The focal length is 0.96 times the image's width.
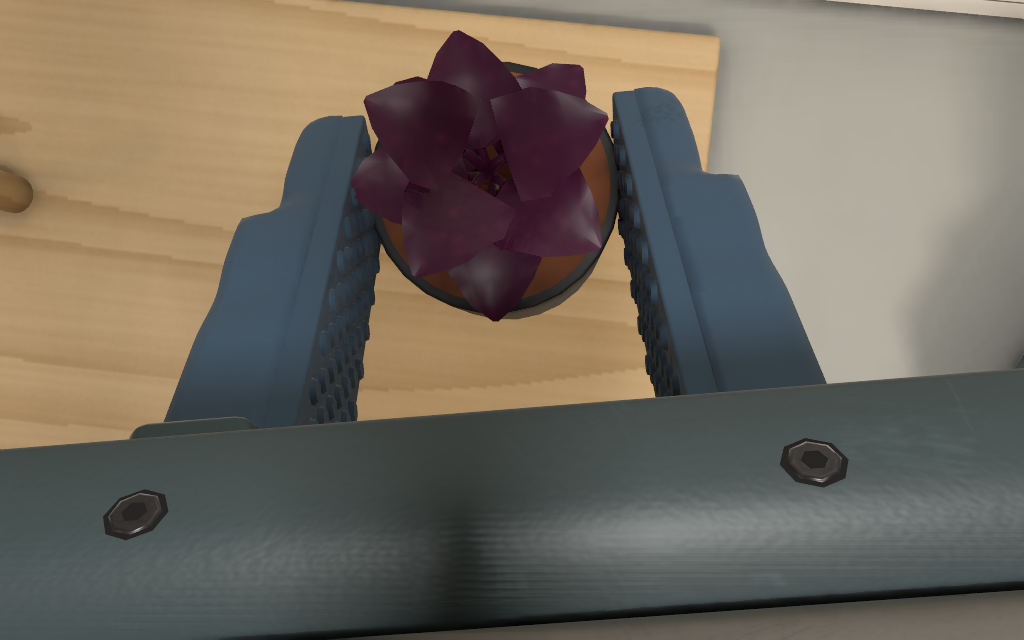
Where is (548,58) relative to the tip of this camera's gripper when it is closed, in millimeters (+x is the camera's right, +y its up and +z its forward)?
(17, 75, 219)

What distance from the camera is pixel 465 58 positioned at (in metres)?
0.134

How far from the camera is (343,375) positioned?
0.407 ft

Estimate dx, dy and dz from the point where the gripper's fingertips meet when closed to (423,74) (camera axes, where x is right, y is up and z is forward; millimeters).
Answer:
(-32, 69, 222)

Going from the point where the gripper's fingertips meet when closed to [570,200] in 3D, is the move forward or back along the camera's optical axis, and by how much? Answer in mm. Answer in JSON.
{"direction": "back", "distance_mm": 27}

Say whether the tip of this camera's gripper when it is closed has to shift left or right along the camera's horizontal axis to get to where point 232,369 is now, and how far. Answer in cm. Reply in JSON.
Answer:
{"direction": "left", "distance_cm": 2.7}

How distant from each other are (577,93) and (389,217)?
0.032 meters

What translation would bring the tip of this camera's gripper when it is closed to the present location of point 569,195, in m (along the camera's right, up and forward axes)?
(0.011, -0.010, -0.027)

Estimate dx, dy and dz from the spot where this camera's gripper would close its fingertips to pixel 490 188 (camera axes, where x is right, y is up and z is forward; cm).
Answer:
(0.0, -0.7, -1.6)

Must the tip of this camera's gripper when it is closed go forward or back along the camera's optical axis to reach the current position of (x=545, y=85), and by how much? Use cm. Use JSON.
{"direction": "back", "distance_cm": 2.1}

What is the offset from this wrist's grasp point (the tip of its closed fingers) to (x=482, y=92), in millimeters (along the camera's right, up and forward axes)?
(-1, 4, -28)

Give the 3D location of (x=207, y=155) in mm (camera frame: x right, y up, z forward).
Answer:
(-120, 65, 386)

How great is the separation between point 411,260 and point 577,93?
3.5 centimetres

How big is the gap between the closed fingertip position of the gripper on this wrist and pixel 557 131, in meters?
0.034

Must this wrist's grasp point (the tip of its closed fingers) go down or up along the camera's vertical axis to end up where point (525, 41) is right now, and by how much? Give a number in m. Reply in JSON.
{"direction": "up", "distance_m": 0.081}

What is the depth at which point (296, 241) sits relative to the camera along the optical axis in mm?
125

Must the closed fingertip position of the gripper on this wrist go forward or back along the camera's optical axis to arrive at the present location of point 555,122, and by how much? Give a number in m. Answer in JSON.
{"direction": "back", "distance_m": 0.033}

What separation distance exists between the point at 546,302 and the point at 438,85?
4.3cm

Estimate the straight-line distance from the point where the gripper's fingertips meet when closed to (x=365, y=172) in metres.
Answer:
0.029

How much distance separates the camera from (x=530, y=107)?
5.09 inches
